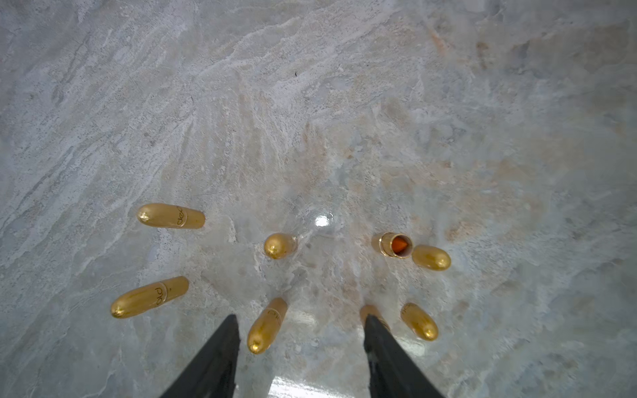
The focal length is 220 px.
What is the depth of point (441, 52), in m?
0.239
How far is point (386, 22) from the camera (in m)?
0.250
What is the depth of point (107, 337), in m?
0.229
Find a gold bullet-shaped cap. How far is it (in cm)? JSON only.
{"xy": [149, 296], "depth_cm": 17.8}
